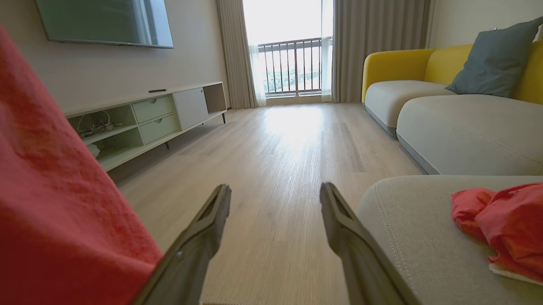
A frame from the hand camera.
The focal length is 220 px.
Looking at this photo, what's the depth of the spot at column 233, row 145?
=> About 193.2cm from the camera.
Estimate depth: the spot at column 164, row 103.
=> 166.6cm, roughly.
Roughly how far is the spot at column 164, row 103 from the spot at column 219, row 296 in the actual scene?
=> approx 144.0cm
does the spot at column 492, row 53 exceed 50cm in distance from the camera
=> yep
